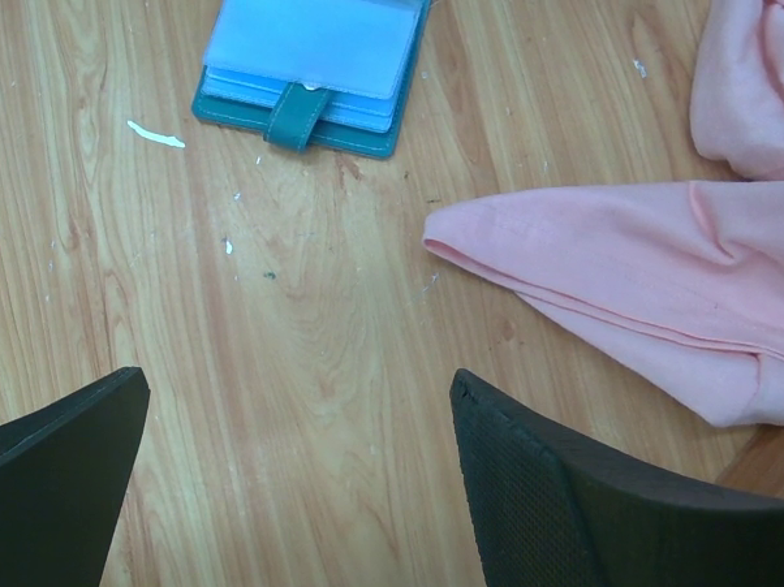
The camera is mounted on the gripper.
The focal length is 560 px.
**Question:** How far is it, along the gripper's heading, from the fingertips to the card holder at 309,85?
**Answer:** Roughly 17.0 centimetres.

